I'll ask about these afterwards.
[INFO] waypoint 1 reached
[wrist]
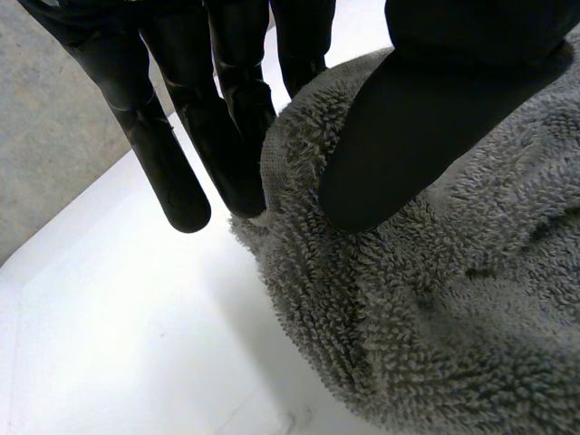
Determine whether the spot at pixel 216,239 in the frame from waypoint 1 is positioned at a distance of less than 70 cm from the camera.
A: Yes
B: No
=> A: Yes
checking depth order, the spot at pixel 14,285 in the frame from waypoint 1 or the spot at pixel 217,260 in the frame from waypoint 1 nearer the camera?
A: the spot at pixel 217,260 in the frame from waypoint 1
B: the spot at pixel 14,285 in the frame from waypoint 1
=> A: the spot at pixel 217,260 in the frame from waypoint 1
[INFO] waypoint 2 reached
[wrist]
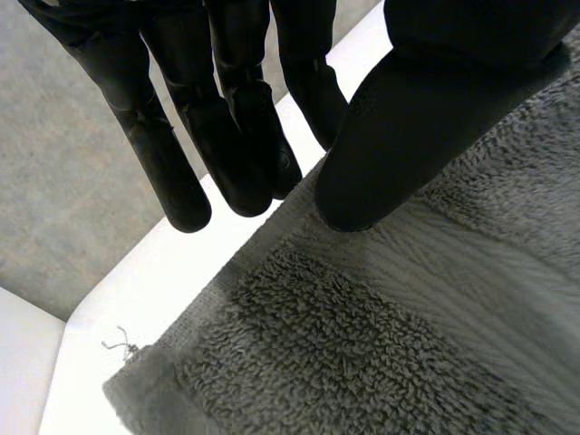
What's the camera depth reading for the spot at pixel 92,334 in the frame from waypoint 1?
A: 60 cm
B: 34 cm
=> B: 34 cm
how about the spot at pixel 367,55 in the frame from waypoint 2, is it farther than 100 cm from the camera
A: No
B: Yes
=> A: No
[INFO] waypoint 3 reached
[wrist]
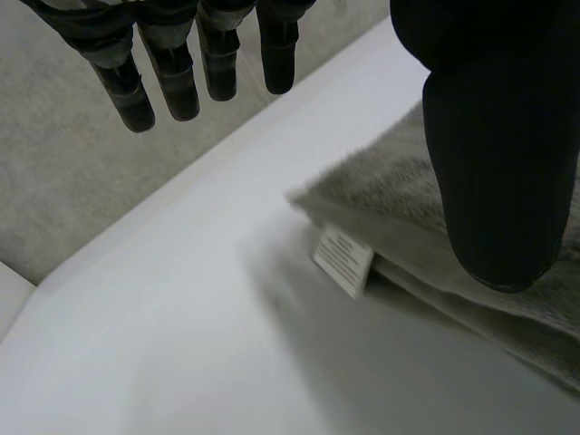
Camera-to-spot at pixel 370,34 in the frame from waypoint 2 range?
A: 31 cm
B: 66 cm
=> B: 66 cm
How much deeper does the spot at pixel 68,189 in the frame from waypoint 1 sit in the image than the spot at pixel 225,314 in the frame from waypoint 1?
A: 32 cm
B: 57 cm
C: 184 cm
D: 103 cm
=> A: 32 cm
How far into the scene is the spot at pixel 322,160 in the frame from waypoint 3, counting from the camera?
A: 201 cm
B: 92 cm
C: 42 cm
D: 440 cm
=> C: 42 cm
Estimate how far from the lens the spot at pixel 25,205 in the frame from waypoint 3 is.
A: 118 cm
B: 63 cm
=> B: 63 cm
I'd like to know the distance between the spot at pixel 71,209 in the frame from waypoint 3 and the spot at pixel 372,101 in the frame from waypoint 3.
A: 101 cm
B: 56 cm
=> B: 56 cm
